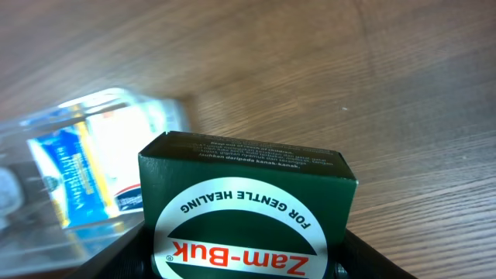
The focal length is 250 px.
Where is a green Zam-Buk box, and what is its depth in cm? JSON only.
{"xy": [246, 198], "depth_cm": 7.3}
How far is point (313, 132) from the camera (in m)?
0.256
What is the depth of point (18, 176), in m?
0.332
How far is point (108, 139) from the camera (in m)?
0.254
